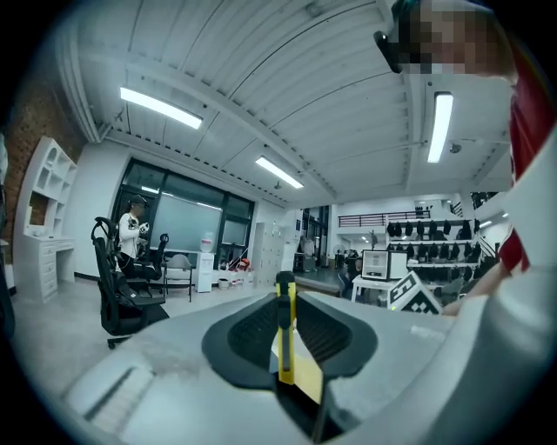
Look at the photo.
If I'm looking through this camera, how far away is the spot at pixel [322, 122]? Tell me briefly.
I'd estimate 1.48 m.
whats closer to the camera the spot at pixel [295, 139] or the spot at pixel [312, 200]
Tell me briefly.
That would be the spot at pixel [295, 139].
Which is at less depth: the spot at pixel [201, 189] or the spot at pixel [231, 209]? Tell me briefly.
The spot at pixel [201, 189] is the nearer one.
